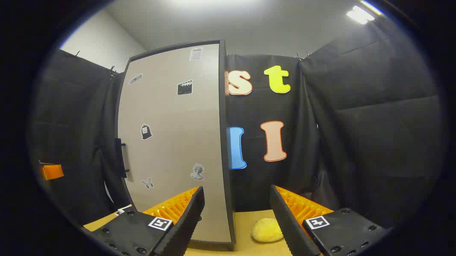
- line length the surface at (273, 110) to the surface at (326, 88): 41.4 cm.
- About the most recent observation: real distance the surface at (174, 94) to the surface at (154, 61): 18.4 cm.
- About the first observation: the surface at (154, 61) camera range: 36.9 cm.
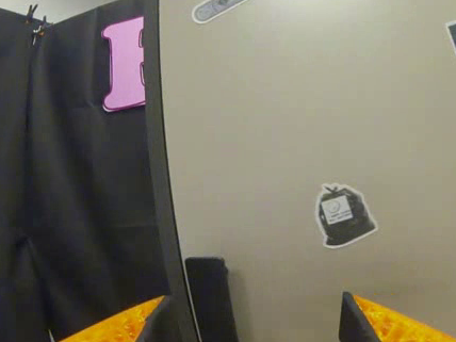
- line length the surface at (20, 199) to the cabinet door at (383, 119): 104.8 cm.
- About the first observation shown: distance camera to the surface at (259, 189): 86.8 cm.
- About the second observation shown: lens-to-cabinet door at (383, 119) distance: 21.4 cm.
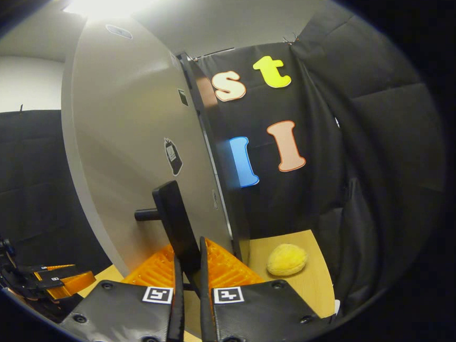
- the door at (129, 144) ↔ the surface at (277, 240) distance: 93.4 cm.
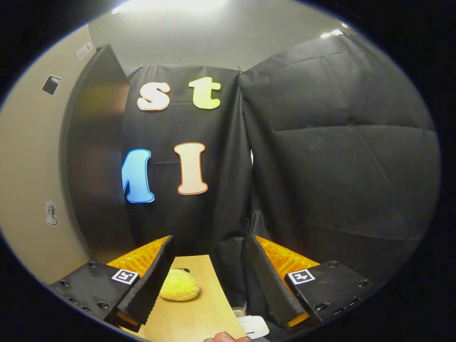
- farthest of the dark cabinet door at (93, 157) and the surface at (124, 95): The surface at (124, 95).
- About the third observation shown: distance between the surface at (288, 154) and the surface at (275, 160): 8.3 cm.
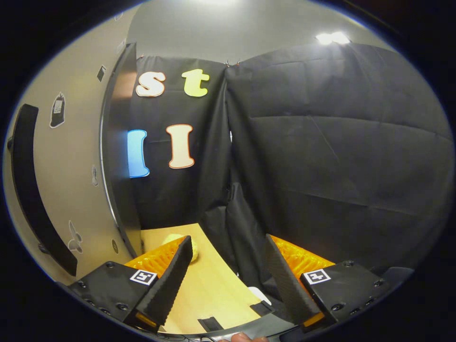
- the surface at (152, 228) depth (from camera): 87.5 cm.
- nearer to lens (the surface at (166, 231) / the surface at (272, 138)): The surface at (272, 138).
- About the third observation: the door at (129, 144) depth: 11.8 cm.
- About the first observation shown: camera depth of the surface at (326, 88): 63.1 cm.
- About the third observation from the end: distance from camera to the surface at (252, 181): 91.5 cm.
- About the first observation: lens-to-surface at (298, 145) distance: 84.1 cm.
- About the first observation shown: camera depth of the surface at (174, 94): 35.7 cm.
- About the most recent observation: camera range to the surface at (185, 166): 93.6 cm.
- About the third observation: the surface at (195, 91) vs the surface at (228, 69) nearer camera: The surface at (195, 91).
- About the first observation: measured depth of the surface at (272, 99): 92.2 cm.
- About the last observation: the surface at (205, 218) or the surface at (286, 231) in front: The surface at (286, 231).
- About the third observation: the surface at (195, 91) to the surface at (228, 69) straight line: 71.3 cm.
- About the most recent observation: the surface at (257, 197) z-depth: 76.8 cm.
